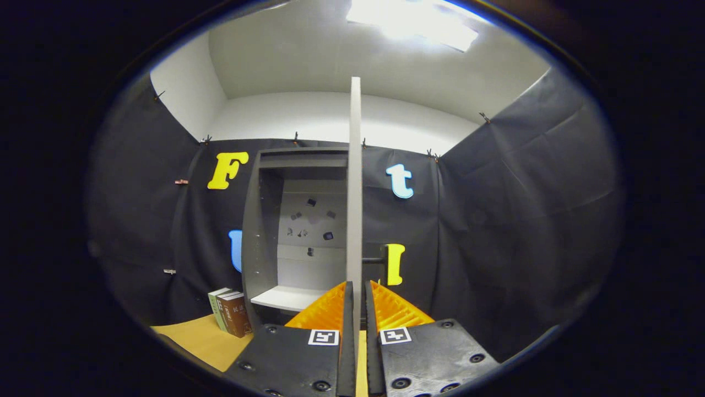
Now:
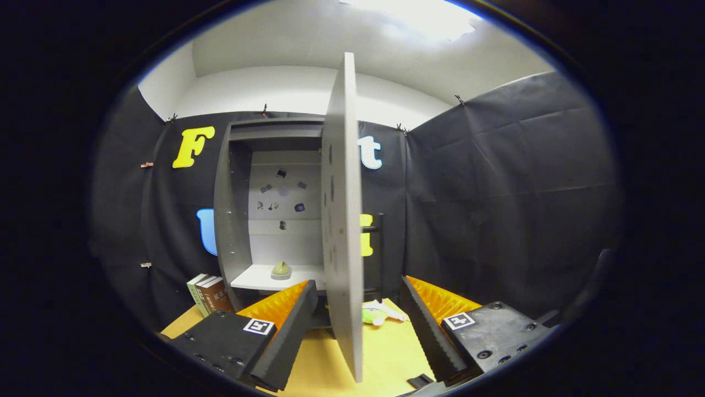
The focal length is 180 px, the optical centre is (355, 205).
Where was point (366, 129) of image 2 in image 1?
[397, 157]
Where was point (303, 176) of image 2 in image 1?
[333, 205]
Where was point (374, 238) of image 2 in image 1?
[404, 268]
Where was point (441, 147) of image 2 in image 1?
[471, 171]
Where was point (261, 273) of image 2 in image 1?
[285, 294]
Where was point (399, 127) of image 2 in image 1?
[429, 153]
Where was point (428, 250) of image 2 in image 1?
[460, 279]
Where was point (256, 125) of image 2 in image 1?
[286, 154]
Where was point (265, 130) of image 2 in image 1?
[295, 159]
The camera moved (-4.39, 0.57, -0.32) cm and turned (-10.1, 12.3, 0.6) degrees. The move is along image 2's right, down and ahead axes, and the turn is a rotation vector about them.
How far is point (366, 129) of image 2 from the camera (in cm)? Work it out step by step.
Match in image 1: (397, 157)
Lens distortion: too large to triangulate
Depth ≈ 122.7 cm
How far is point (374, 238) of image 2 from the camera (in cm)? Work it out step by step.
Match in image 1: (404, 268)
Lens distortion: too large to triangulate
Depth ≈ 117.8 cm
